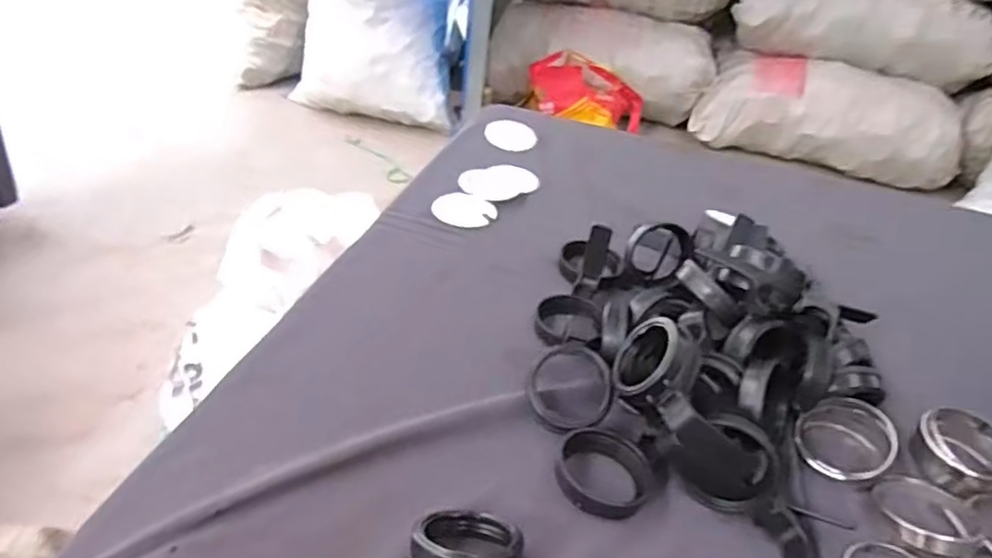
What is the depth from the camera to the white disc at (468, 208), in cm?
82.1
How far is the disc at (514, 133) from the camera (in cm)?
103.7
